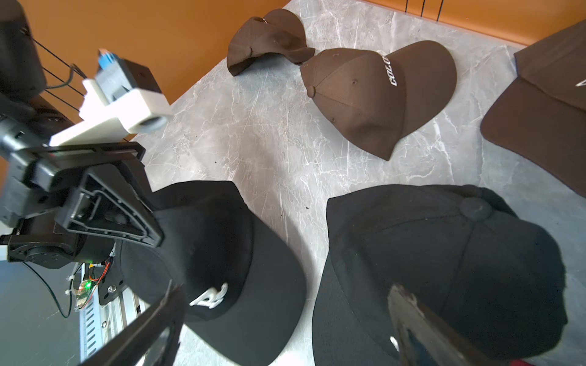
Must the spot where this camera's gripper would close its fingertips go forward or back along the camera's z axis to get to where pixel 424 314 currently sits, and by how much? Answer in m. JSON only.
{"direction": "back", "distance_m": 0.021}

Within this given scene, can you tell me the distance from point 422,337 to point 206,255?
21.0cm

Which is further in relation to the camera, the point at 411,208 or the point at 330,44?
the point at 330,44

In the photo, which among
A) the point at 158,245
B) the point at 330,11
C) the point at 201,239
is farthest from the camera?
the point at 330,11

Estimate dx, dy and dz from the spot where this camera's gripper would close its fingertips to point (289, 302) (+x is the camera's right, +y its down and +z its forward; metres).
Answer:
(0.004, 0.099, 0.172)

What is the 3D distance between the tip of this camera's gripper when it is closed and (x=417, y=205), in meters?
0.12

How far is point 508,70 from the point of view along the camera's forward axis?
31.0 centimetres

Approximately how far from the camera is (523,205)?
9.46 inches

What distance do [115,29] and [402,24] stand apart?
62.2cm

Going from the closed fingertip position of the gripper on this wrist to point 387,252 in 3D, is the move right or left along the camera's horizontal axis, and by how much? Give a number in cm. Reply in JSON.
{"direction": "right", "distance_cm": 7.9}

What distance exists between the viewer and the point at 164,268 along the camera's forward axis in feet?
0.68

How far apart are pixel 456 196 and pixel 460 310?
68mm

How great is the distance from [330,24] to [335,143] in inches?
12.53

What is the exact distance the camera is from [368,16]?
0.46 m

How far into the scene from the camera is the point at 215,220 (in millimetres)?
244

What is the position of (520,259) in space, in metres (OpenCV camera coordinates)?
(0.137, 0.044, 0.120)

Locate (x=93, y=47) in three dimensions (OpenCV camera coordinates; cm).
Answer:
(-43.1, -27.3, 45.8)

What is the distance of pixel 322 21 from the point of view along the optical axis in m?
0.51

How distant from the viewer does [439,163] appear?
28.9 cm

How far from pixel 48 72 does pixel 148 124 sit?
1.656 feet

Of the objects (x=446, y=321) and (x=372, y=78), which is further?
(x=372, y=78)

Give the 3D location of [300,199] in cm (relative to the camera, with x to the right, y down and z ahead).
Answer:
(2.3, 3.1, 33.5)

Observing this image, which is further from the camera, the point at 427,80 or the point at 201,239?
the point at 427,80

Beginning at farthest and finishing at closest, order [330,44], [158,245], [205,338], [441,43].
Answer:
1. [330,44]
2. [441,43]
3. [205,338]
4. [158,245]

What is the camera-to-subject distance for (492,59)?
1.066 feet

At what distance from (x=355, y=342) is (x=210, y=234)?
19.5 centimetres

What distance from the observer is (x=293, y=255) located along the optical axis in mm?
292
